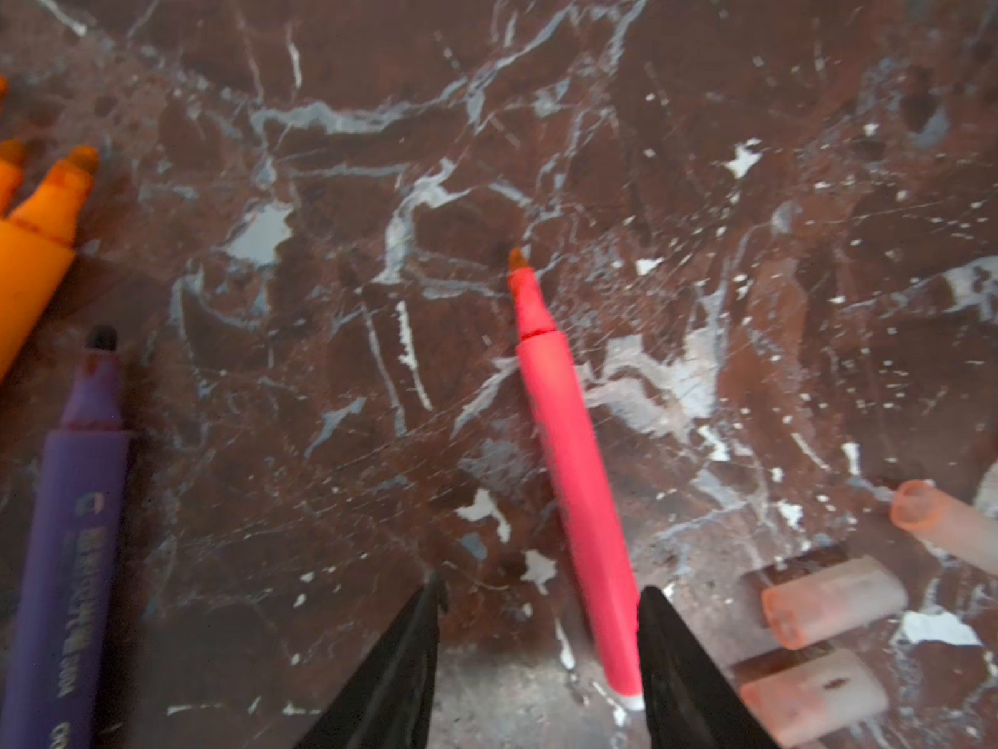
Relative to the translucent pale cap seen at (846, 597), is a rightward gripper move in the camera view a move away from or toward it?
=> toward
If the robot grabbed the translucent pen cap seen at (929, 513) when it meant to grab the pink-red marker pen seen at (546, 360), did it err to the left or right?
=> right
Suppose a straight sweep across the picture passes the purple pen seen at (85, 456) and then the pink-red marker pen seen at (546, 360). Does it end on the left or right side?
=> right
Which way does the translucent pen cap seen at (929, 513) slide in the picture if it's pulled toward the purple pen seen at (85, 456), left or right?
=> left
